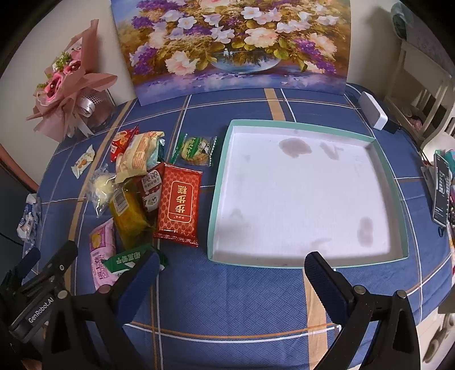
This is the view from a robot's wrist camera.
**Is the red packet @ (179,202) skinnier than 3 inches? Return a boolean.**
True

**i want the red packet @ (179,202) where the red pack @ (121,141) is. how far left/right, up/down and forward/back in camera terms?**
Left by 5.6 inches, up by 4.5 inches, forward by 1.7 inches

